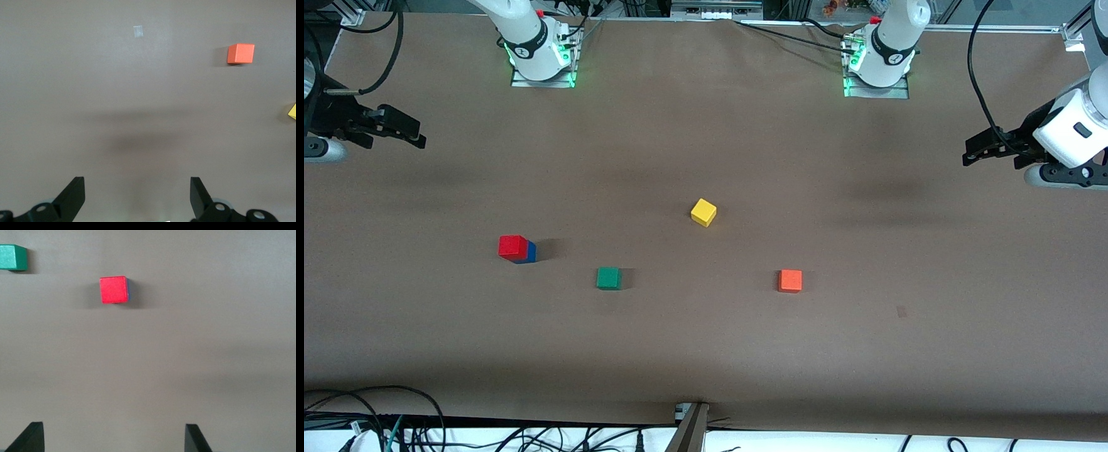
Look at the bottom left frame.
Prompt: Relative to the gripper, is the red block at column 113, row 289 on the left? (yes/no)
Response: yes

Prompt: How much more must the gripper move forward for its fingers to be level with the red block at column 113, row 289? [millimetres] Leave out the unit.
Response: 310

